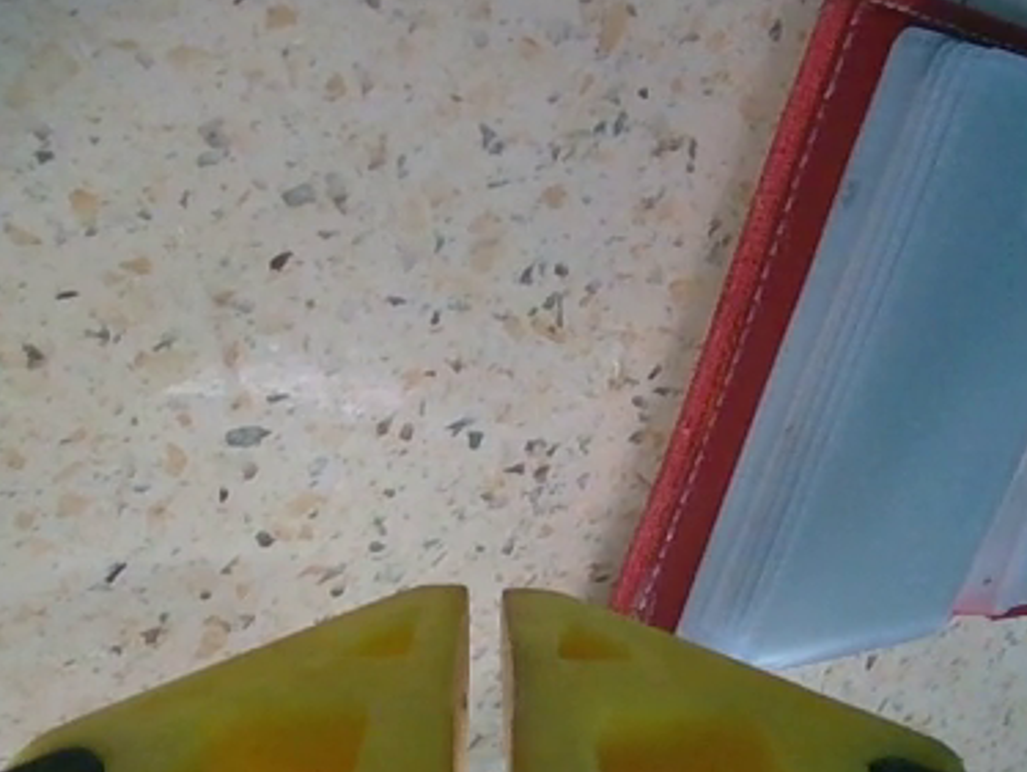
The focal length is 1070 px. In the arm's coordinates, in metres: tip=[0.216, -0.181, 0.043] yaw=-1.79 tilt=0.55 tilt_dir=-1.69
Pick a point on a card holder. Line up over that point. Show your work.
Card holder: at (992, 336)
Spot straight below the gripper: (326, 451)
Offset right in the picture ≈ 0.099 m
Offset up in the picture ≈ -0.007 m (measured in the arm's xy plane; from this camera angle, the point appears above the landing spot)
Picture right, in the arm's axes = (cos(yaw), sin(yaw)) = (cos(-1.79), sin(-1.79)) = (-0.217, -0.976)
Picture up, in the arm's axes = (-sin(yaw), cos(yaw)) = (0.976, -0.217)
Move = offset right × picture right + offset up × picture up = 0.099 × (-0.217, -0.976) + (-0.007) × (0.976, -0.217) = (-0.028, -0.095) m
New position = tip + move = (0.216, -0.181) + (-0.028, -0.095) = (0.188, -0.276) m
Distance to move = √((-0.028)² + (-0.095)²) = 0.099 m
Lined up already (within 0.02 m)? 0.099 ≥ 0.02, so no
